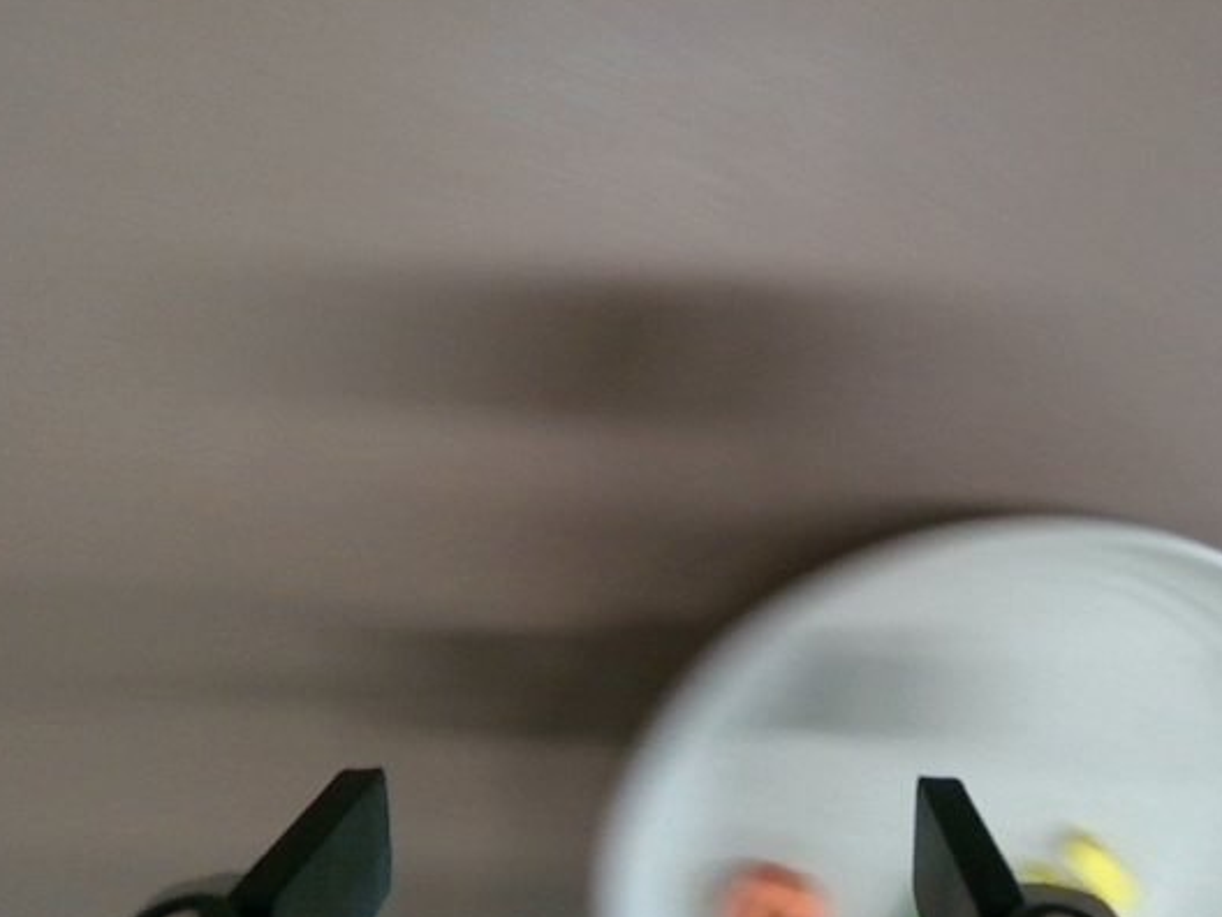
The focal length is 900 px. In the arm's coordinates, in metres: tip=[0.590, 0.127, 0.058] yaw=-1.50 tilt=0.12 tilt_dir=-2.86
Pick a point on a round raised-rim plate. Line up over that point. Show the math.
Round raised-rim plate: at (1061, 675)
Spot straight below the gripper: (666, 648)
Gap right in the picture ≈ 0.100 m
Gap up in the picture ≈ -0.007 m
Picture right, in the arm's axes = (cos(yaw), sin(yaw)) = (cos(-1.50), sin(-1.50)) = (0.071, -0.997)
Picture up, in the arm's axes = (-sin(yaw), cos(yaw)) = (0.997, 0.071)
Move = gap right * picture right + gap up * picture up = 0.100 * (0.071, -0.997) + (-0.007) * (0.997, 0.071) = (0.000, -0.100) m
Goal = tip + move = (0.590, 0.127) + (0.000, -0.100) = (0.590, 0.027) m
Length of the move = sqrt(0.000^2 + (-0.100)^2) = 0.100 m
Already lined up (within 0.02 m)? 0.100 >= 0.02, so no
